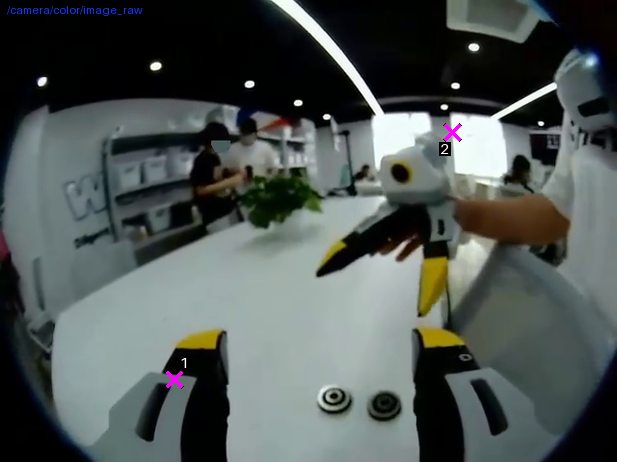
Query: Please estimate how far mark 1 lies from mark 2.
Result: About 5.61 m
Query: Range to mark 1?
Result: About 0.05 m
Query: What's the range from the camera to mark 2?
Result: About 3.68 m
